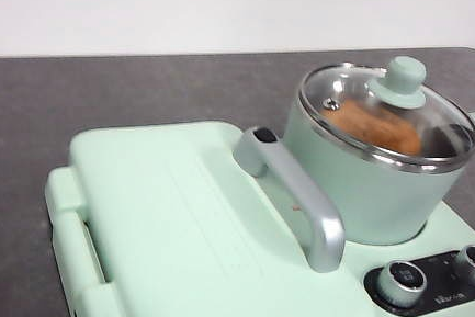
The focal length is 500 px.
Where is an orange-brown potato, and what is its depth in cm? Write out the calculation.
Pixel: (380, 126)
Edges: (327, 110), (421, 141)
Apparent span = sqrt((421 - 327)^2 + (141 - 110)^2) = 99 px
Real span ≈ 8.3 cm
Distance = focal length * real span / apparent span = 500 * 8.3 / 99 = 41.9 cm
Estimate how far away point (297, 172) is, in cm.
37.8
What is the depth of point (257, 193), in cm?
40.5
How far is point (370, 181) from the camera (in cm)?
39.0
